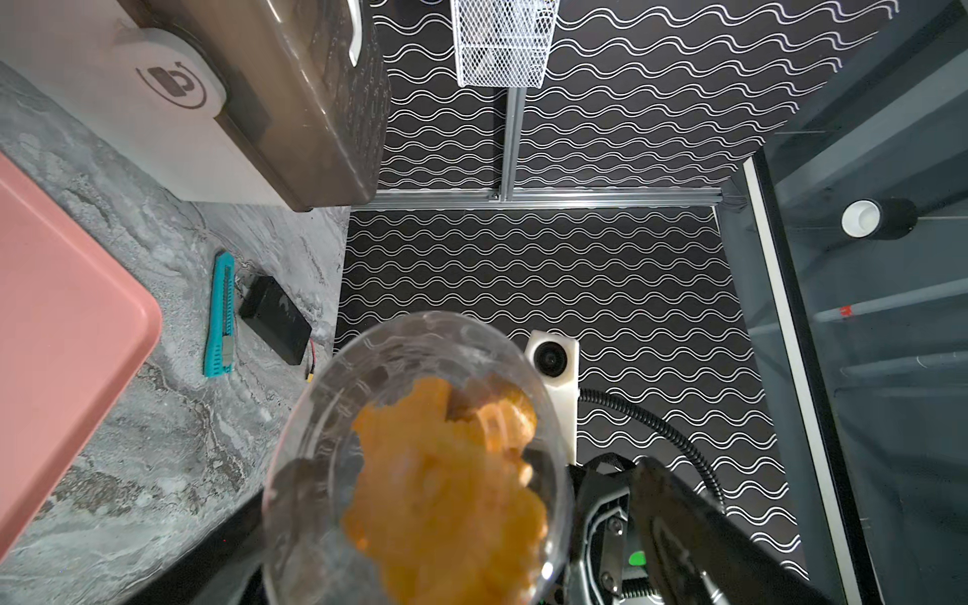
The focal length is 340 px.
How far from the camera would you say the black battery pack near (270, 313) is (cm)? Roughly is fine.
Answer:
48cm
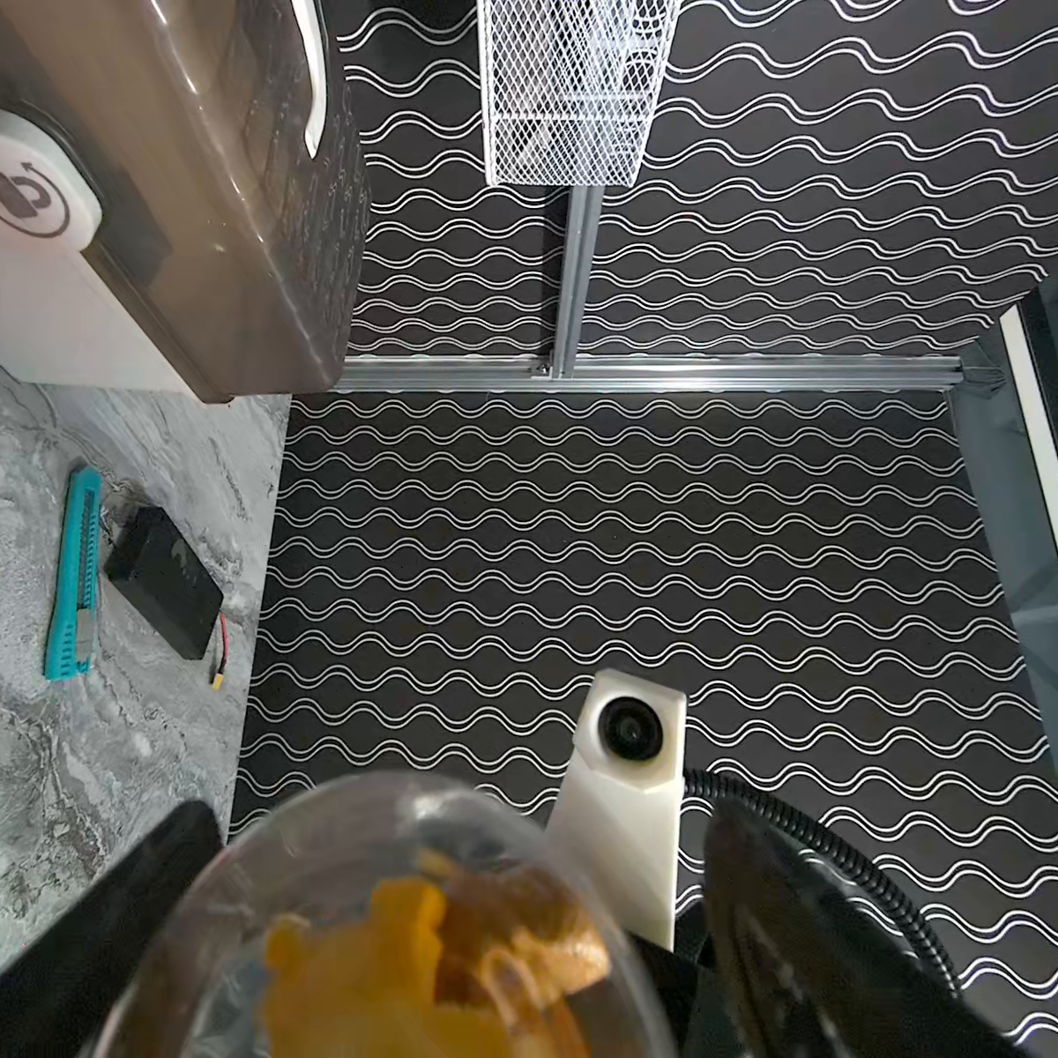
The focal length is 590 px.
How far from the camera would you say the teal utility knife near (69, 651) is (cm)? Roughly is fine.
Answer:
42cm
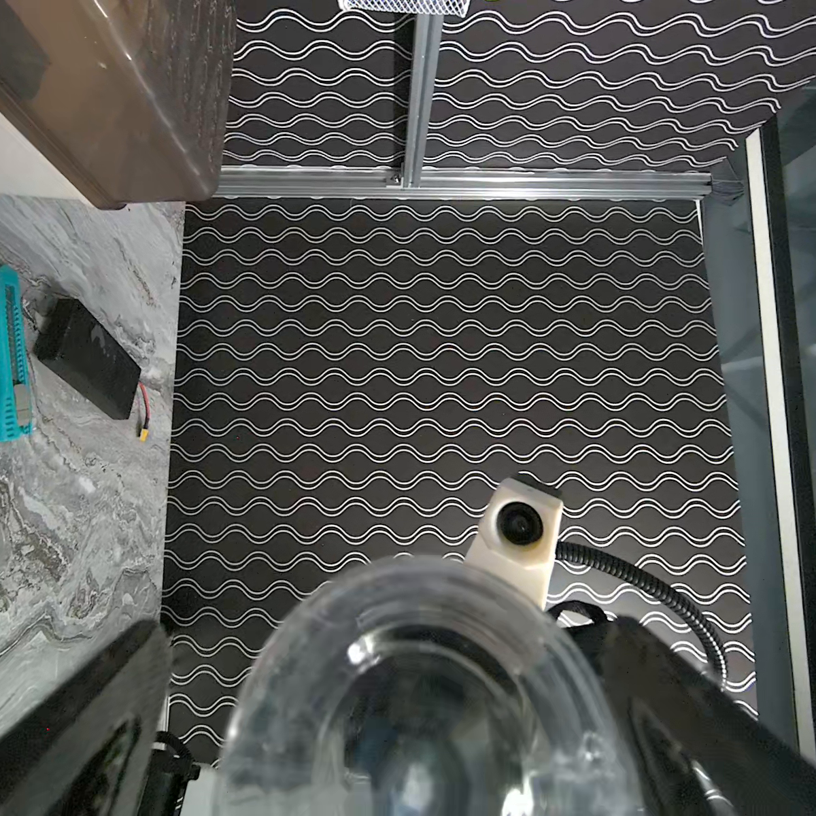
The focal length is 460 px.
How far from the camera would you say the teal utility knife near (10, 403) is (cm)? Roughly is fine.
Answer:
40cm
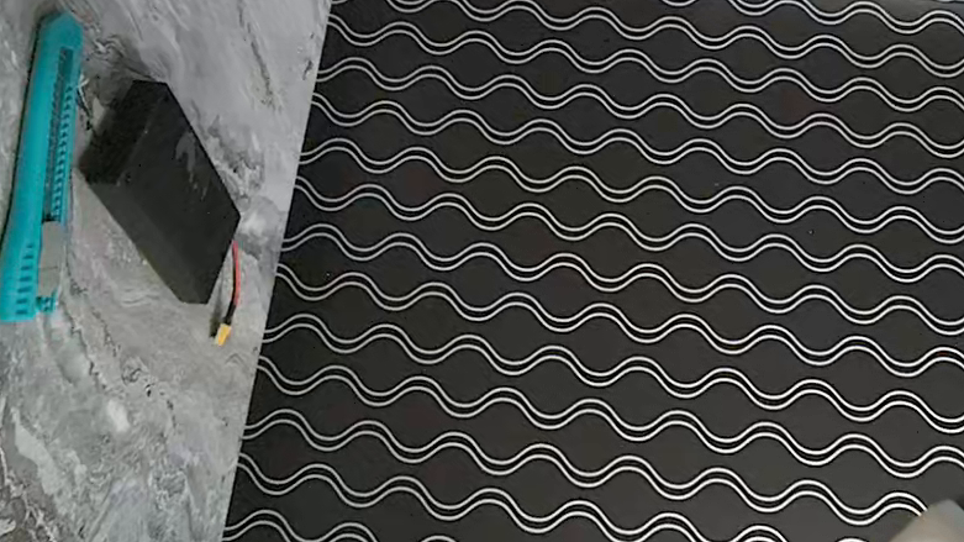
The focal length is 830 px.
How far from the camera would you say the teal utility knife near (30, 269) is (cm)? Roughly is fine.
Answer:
40cm
